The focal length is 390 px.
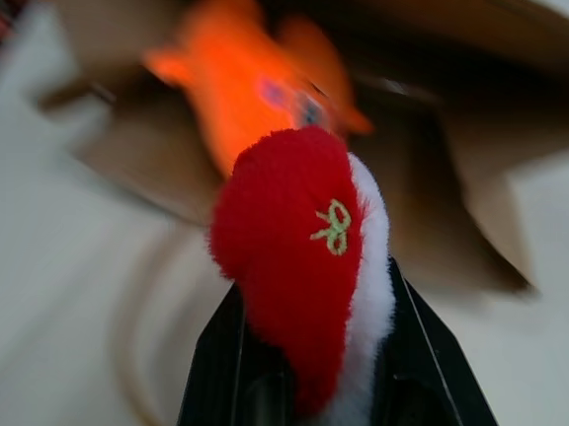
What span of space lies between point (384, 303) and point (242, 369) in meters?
0.026

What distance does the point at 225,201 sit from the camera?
0.068 m

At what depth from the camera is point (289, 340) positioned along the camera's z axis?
61 mm

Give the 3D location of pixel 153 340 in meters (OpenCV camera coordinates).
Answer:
(-0.049, 0.048, 0.149)

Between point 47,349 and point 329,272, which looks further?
point 47,349

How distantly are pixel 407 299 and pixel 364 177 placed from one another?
0.025 m

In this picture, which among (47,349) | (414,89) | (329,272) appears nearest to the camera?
(329,272)

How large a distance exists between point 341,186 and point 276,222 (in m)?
0.014

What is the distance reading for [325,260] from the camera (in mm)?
60

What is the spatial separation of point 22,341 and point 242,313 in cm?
11.9

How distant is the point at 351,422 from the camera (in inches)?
2.45

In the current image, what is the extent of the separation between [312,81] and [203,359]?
156mm

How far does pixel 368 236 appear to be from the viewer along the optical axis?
74mm

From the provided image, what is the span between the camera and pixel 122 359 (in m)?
0.143

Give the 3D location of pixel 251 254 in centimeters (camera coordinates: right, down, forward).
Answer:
(-0.5, 0.7, 6.3)

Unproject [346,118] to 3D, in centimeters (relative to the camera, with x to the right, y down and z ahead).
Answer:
(3.2, -4.9, 20.4)

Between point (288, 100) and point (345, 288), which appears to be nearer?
point (345, 288)

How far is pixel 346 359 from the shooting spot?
0.062 metres

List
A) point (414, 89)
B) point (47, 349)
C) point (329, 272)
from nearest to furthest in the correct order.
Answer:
1. point (329, 272)
2. point (47, 349)
3. point (414, 89)

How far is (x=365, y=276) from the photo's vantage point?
7.0 cm

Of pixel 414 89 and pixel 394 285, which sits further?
pixel 414 89

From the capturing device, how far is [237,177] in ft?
0.224

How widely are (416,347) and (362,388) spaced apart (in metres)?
0.011
